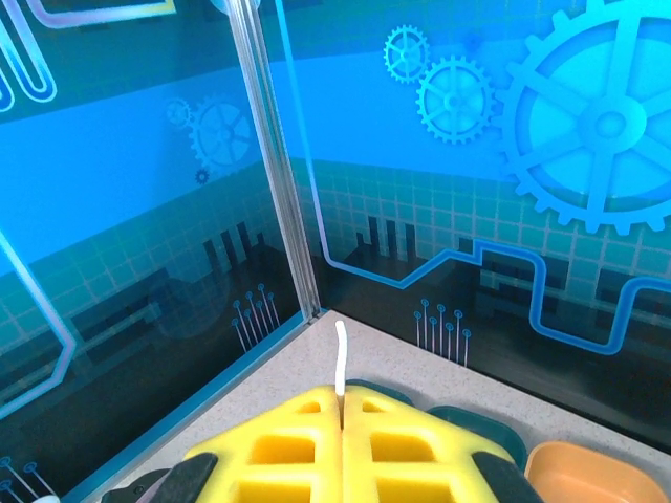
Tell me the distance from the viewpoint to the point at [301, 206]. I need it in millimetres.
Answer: It's roughly 952 millimetres from the lens.
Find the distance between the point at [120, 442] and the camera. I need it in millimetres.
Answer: Close to 784 millimetres.
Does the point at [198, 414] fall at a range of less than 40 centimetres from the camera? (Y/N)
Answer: N
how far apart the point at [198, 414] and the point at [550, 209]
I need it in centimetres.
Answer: 74.9 centimetres or so.
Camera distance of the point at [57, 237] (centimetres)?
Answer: Looks like 62.4 centimetres.
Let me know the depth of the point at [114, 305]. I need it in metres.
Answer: 0.714 metres from the camera.
